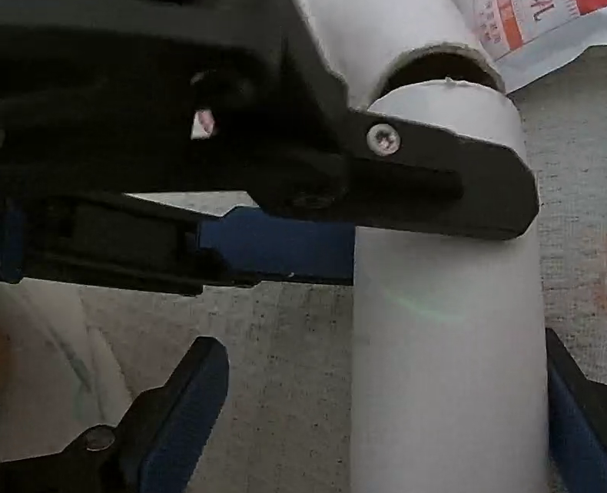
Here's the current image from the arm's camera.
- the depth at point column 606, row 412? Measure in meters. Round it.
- 0.08 metres
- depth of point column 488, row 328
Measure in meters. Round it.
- 0.09 metres
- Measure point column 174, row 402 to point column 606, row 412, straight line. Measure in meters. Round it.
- 0.09 metres
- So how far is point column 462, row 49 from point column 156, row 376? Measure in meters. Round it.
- 0.17 metres
